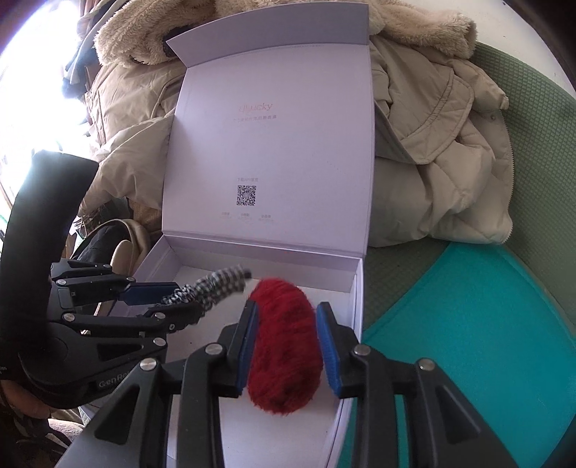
Q: Checking: how far is the surface at (x=177, y=309) from my camera right now?
a) 20.6 centimetres
b) 14.3 centimetres
c) 9.9 centimetres
d) 6.9 centimetres
A: b
Q: Could you figure out which of the surface at (x=423, y=279) and the surface at (x=135, y=320) is farther away?
a) the surface at (x=423, y=279)
b) the surface at (x=135, y=320)
A: a
Q: distance from the surface at (x=177, y=309) to the surface at (x=324, y=397)?
a) 13.7 centimetres
b) 7.9 centimetres
A: a
Q: depth from camera for the surface at (x=324, y=397)
a) 31.9 centimetres
b) 15.1 centimetres
A: b
Q: How far do you reckon the surface at (x=135, y=320) is from the surface at (x=179, y=162)?
a) 17.4 centimetres
b) 10.3 centimetres
A: a
Q: What is the depth value of the surface at (x=171, y=136)?
a) 21.1 centimetres
b) 14.5 centimetres
A: a
Q: In this image, is the surface at (x=179, y=162) over 40 centimetres away from the camera?
a) No
b) Yes
A: a
